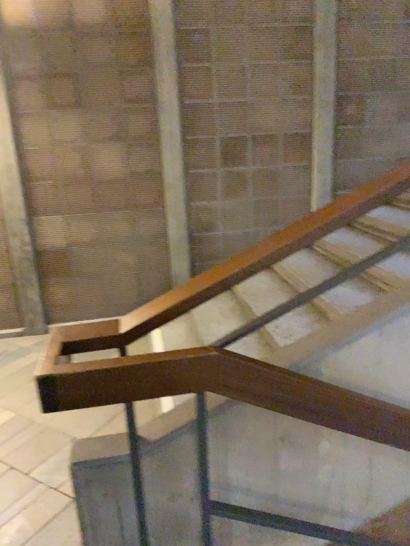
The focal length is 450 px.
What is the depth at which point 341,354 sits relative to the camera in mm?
1495

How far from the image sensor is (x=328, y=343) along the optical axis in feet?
4.93

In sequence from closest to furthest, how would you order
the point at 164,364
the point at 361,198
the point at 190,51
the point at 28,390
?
the point at 164,364 < the point at 361,198 < the point at 28,390 < the point at 190,51

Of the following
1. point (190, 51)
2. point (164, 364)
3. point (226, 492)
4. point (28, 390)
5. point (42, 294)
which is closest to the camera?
point (164, 364)

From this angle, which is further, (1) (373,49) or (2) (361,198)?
(1) (373,49)

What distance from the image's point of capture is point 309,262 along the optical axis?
3275mm

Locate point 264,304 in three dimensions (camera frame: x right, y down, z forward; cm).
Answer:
(38, 24, 286)

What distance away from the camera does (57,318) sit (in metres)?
3.67

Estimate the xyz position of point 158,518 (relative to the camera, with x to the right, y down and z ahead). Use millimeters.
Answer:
(-159, 866, 1563)

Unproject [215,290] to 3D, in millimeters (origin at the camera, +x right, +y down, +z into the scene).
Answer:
(36, 72, 1411)

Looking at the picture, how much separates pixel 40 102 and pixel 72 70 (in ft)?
1.06

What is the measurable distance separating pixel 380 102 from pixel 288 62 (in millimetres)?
807

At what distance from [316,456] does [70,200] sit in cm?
263

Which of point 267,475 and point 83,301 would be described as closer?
point 267,475

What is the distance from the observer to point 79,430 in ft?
7.86

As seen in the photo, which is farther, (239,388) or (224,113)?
(224,113)

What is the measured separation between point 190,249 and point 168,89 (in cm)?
124

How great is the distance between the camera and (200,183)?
3598 millimetres

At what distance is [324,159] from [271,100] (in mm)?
638

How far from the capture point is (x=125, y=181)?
137 inches

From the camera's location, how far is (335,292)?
2.55m

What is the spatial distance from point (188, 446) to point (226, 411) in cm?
16

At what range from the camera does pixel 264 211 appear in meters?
3.73
